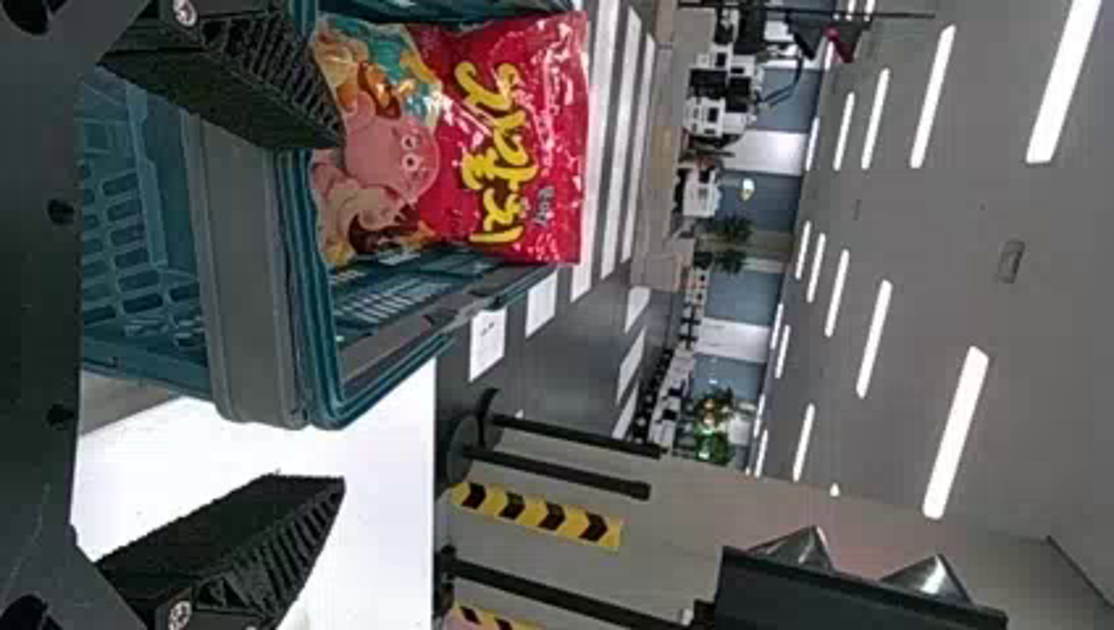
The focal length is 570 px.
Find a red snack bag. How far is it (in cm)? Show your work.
Location: (458, 166)
Endpoints: (449, 34), (452, 241)
Size in pixels = √((452 − 449)² + (241 − 34)²) = 207 px
Physical size ≈ 13.8 cm
Depth = focal length × physical size / size in pixels = 570 × 13.8 / 207 = 38.0 cm
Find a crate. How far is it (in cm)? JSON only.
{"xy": [222, 316], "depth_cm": 19.6}
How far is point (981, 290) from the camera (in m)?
3.736
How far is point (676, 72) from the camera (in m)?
6.962
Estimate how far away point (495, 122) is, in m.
0.372
